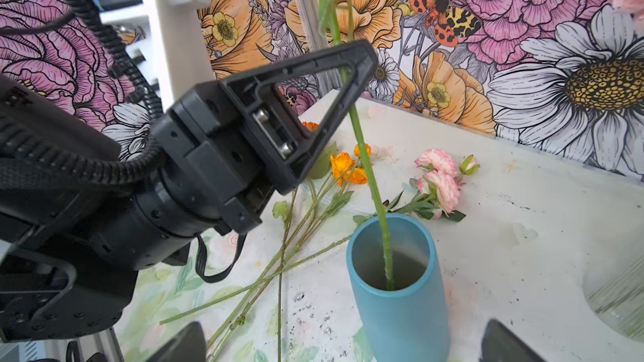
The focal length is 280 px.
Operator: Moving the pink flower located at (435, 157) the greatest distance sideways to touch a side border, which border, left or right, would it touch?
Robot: left
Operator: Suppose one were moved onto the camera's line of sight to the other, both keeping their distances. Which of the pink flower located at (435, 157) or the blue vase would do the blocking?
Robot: the blue vase
